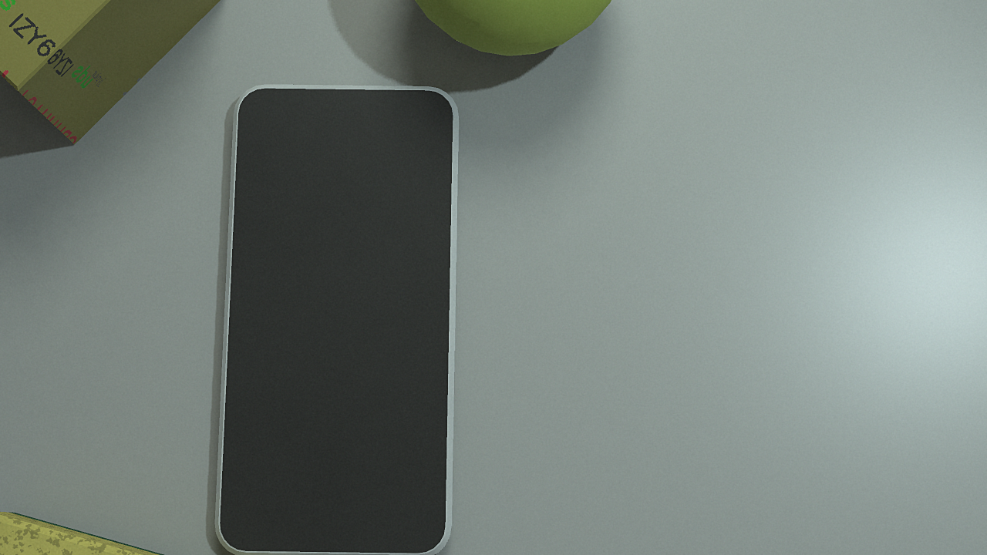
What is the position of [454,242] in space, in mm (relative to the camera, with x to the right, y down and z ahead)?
(-13, -12, 495)

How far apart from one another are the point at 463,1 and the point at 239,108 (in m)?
0.092

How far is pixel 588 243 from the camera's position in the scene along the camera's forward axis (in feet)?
1.647

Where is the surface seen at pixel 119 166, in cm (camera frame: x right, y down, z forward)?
(-13.0, -3.8, 50.6)

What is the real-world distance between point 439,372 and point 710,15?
6.28 inches

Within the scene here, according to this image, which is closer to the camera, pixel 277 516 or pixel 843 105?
pixel 277 516

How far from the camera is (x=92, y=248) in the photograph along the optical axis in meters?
0.501

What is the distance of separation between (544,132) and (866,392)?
0.141 meters

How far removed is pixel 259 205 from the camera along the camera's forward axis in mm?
496

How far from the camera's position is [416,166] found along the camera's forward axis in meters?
0.498

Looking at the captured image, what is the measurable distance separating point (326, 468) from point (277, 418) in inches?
0.91

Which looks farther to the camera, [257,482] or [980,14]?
[980,14]

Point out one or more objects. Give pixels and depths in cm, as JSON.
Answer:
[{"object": "phone", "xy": [339, 322], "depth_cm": 48.9}]

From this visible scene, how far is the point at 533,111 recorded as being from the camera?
510 mm

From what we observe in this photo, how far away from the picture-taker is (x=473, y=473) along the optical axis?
0.488 meters

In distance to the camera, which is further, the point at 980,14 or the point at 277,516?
the point at 980,14

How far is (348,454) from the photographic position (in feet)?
1.578

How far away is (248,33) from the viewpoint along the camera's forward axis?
20.28 inches
